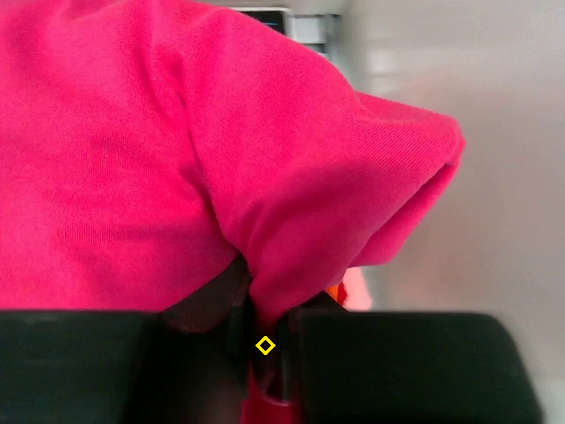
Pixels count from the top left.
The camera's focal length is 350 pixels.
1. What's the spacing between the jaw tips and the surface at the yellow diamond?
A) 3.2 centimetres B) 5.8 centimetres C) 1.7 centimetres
B)
